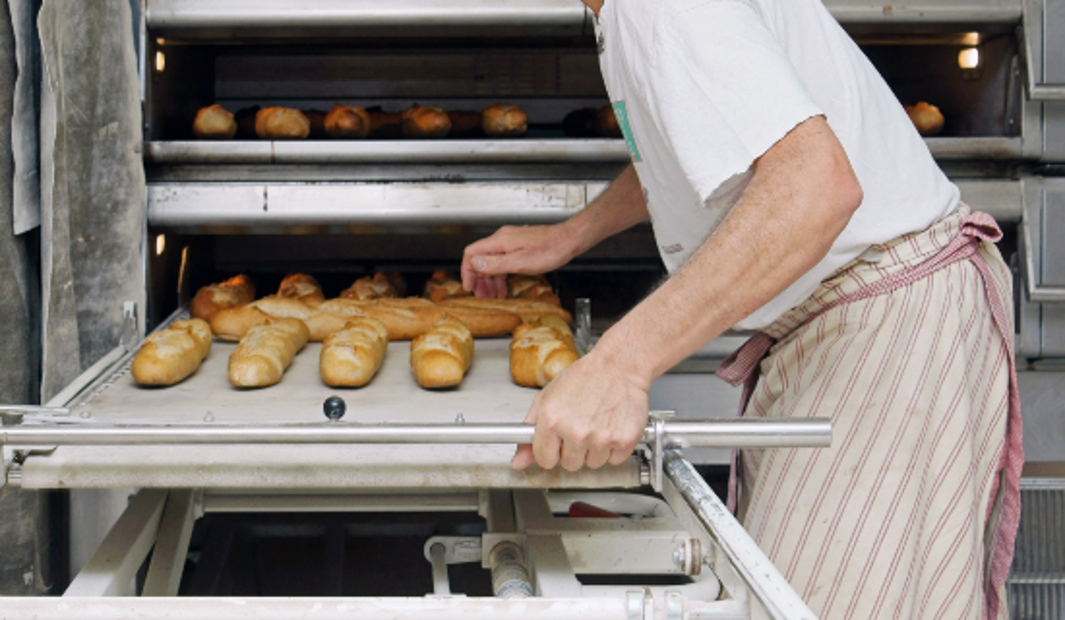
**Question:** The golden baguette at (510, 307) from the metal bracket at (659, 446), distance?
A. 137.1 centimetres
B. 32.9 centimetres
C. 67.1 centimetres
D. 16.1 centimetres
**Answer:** C

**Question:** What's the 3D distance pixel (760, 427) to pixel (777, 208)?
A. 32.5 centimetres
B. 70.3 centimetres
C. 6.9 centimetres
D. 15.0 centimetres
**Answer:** D

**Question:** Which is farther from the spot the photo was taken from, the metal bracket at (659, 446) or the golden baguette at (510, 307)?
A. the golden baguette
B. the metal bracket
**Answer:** A

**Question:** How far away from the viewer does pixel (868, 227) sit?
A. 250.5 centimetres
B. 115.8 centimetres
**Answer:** B

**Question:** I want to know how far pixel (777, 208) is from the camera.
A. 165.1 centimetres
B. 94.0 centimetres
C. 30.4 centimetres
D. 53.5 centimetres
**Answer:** B

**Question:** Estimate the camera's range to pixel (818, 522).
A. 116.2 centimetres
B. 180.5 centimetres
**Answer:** A

